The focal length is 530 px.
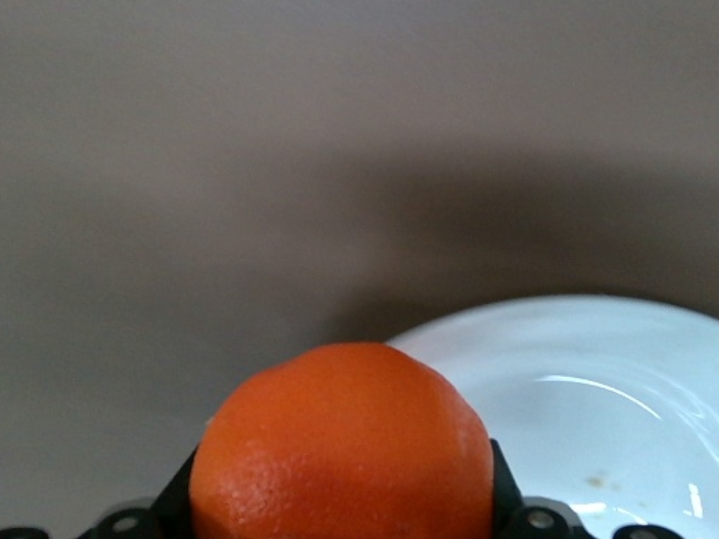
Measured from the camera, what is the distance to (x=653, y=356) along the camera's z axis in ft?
0.631

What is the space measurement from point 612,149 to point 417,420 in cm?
11.6

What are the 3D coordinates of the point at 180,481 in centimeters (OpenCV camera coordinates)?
(-4.3, 5.2, 13.2)

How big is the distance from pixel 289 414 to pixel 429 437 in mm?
32

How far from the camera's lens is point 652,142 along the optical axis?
0.172 meters

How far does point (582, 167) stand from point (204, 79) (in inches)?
5.14

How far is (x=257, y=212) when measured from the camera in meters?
0.196

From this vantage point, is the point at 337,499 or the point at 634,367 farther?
the point at 634,367

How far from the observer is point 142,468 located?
25.6cm

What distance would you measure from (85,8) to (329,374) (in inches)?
5.52

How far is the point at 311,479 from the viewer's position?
11.3 cm

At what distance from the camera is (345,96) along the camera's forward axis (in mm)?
175

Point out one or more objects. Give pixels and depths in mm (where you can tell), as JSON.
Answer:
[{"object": "orange", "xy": [344, 466], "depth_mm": 114}, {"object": "plate", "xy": [626, 404]}]

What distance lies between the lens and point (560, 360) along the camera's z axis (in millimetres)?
199

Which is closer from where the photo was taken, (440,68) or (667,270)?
(440,68)

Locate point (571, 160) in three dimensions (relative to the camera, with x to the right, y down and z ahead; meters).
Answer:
(0.072, -0.037, 0.177)

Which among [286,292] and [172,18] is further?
[286,292]

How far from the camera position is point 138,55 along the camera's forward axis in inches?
6.89
